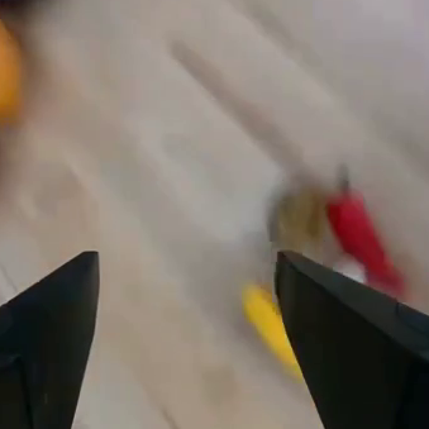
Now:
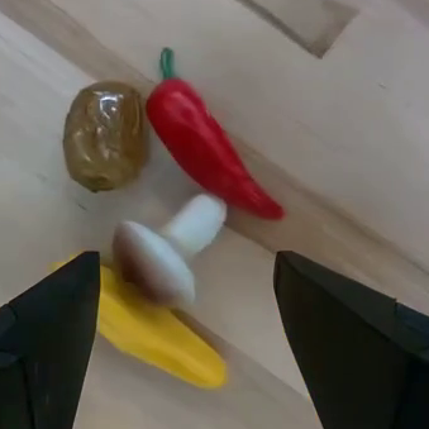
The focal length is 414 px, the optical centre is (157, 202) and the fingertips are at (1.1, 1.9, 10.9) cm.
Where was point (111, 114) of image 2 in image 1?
[304, 211]
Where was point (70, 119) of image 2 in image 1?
[275, 212]
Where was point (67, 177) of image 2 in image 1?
[263, 240]
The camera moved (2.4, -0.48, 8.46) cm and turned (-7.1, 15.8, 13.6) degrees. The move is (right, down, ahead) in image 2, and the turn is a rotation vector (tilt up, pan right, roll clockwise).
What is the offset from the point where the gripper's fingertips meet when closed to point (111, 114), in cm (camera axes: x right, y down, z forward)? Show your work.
Same point in image 1: (304, 211)
Lens distortion: small
Without the rotation = (304, 211) rotated by (7.1, -15.8, -13.6) degrees = (178, 140)
Parallax in x = 178 - 111 = 67 px
Pixels from centre = 178 - 157 = 21 px
Depth = (focal length · move right - pixels from centre · move ahead) / parallax = (414 · 2.4 - 21 · 8.46) / 67 = (993.6 - 177.66) / 67 = 815.94 / 67 = 12.2 cm
Right of the camera = (x - centre x) · depth / focal length = (111 - 157) · 12.2 / 414 = -1.4 cm
Down from the camera = (y - centre y) · depth / focal length = (114 - 202) · 12.2 / 414 = -2.6 cm
From the fingertips = (right, down, depth) - fingertips = (-1.4, -2.6, 12.2) - (1.1, 1.9, 10.9) = (-2.5, -4.5, 1.3) cm
Between the fingers? no
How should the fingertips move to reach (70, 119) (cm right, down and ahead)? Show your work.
Same point in image 1: (275, 212)
Lens distortion: small
Without the rotation = (275, 212) rotated by (7.1, -15.8, -13.6) degrees = (152, 147)
Parallax in x = 152 - 70 = 82 px
Pixels from centre = 152 - 157 = -5 px
Depth = (focal length · move right - pixels from centre · move ahead) / parallax = (414 · 2.4 - (-5) · 8.46) / 82 = (993.6 - (-42.3)) / 82 = 1035.9 / 82 = 12.6 cm
Right of the camera = (x - centre x) · depth / focal length = (70 - 157) · 12.6 / 414 = -2.6 cm
Down from the camera = (y - centre y) · depth / focal length = (119 - 202) · 12.6 / 414 = -2.5 cm
From the fingertips = (right, down, depth) - fingertips = (-2.6, -2.5, 12.6) - (1.1, 1.9, 10.9) = (-3.7, -4.4, 1.7) cm
Between the fingers? no
